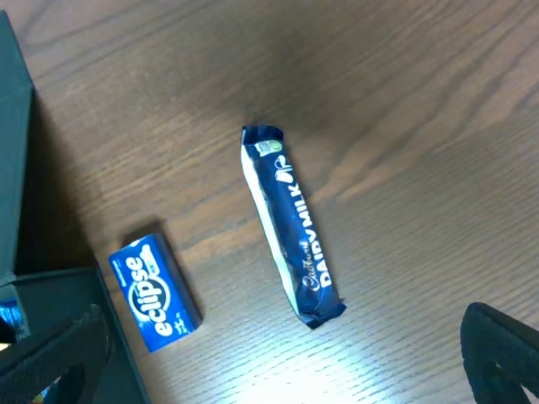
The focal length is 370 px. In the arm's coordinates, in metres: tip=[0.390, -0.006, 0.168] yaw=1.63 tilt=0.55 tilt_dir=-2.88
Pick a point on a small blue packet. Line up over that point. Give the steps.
Small blue packet: at (277, 196)
Where the gripper would land: (307, 277)
Gap right in the picture ≈ -0.021 m
Gap up in the picture ≈ 0.054 m
Picture right, in the arm's axes = (cos(yaw), sin(yaw)) = (cos(1.63), sin(1.63)) = (-0.059, 0.998)
Picture up, in the arm's axes = (-sin(yaw), cos(yaw)) = (-0.998, -0.059)
Move = gap right × picture right + gap up × picture up = -0.021 × (-0.059, 0.998) + 0.054 × (-0.998, -0.059) = (-0.053, -0.024) m
Goal = tip + move = (0.390, -0.006) + (-0.053, -0.024) = (0.337, -0.030) m
Distance to move = √((-0.053)² + (-0.024)²) = 0.058 m
Lined up before the move (within 0.02 m)? 0.058 ≥ 0.02, so no
